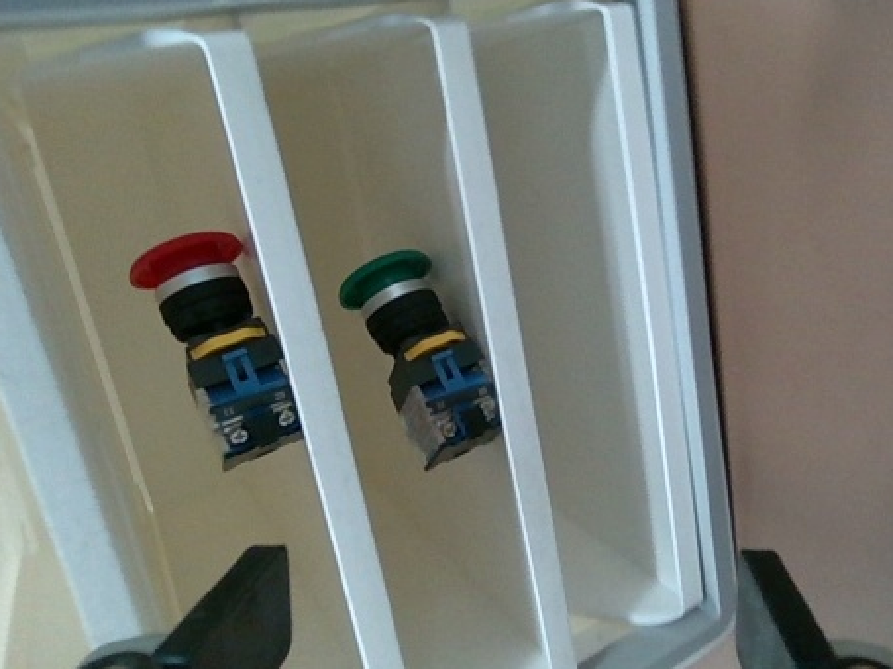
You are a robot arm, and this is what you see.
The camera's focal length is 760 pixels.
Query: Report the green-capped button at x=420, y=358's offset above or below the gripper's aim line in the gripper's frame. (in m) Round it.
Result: up by 0.03 m
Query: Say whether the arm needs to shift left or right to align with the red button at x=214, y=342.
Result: left
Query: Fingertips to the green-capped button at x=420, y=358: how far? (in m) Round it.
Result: around 0.13 m
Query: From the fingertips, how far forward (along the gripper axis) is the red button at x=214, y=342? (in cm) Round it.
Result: around 10 cm
